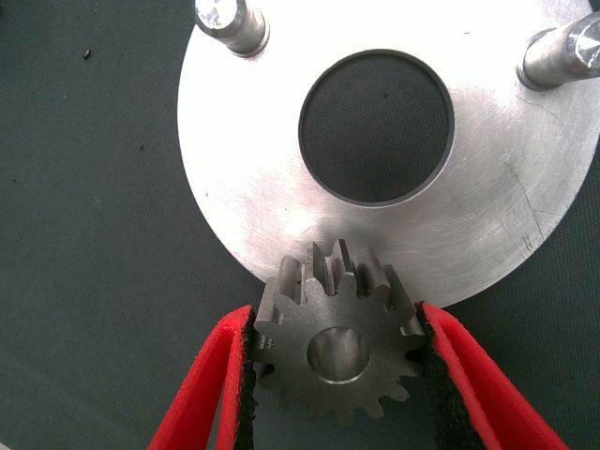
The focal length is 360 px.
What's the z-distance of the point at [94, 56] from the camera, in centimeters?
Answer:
13.2 cm
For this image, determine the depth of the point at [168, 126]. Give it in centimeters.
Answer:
13.5 cm
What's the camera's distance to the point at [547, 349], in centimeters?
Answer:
14.1 cm
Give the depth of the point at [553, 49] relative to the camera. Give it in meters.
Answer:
0.094 m
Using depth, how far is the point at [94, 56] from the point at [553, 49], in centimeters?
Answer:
14.9 cm
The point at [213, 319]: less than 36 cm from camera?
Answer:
yep
